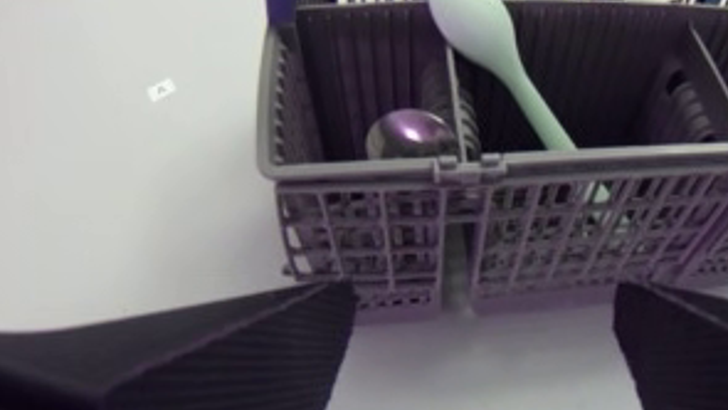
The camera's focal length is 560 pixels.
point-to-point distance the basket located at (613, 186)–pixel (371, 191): 3 in
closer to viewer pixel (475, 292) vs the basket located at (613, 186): the basket located at (613, 186)
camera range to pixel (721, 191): 7 in
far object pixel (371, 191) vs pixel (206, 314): pixel (371, 191)
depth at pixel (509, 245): 8 in
